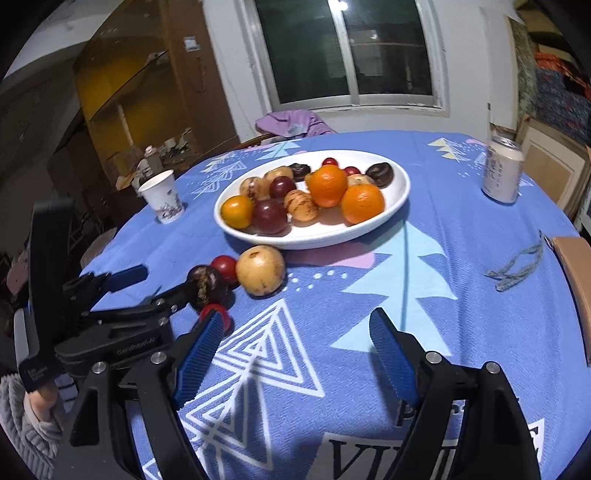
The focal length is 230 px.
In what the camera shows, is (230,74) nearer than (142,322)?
No

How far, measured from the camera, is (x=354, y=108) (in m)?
1.192

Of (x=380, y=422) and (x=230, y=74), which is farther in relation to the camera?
(x=230, y=74)

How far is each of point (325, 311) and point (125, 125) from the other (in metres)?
2.085

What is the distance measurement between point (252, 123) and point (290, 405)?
1580 millimetres

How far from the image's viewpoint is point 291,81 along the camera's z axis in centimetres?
127.9

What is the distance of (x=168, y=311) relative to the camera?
140 millimetres

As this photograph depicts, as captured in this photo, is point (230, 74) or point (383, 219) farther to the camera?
point (230, 74)

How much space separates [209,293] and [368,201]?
0.552 ft

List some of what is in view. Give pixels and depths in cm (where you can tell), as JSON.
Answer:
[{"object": "grey string", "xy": [523, 271]}, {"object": "tan round fruit", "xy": [261, 271], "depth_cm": 18.7}, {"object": "white oval plate", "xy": [315, 240], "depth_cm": 19.6}, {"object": "dark brown fruit", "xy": [207, 282], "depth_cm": 18.0}, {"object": "small red tomato", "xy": [210, 308]}, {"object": "drink can", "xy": [502, 171]}]

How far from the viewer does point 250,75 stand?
116.7 cm

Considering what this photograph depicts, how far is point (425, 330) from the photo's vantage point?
14.0cm

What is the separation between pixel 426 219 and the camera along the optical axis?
239 millimetres

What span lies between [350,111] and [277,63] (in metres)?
0.618

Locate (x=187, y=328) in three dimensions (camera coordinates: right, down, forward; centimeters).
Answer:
(-10.3, 8.2, 18.8)

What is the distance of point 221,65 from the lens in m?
1.130

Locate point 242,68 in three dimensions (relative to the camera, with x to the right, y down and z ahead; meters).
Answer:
(-0.343, -1.109, 1.136)

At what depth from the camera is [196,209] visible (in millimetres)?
394
